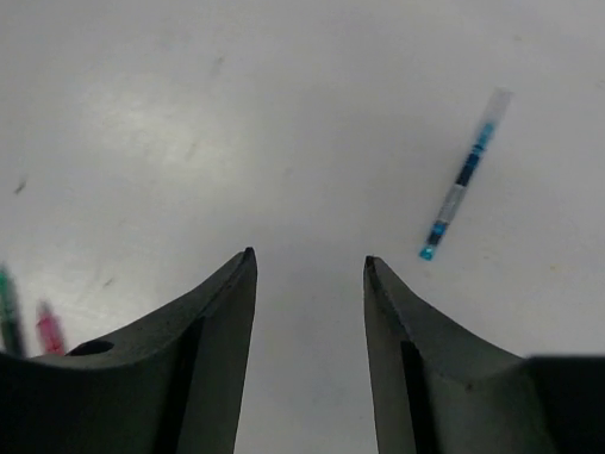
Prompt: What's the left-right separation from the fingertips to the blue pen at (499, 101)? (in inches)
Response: 5.2 in to the right

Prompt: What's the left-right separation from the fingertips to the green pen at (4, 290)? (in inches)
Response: 7.7 in to the left

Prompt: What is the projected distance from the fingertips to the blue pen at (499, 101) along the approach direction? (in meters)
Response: about 0.209 m

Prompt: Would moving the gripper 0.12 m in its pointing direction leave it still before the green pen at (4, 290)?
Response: no

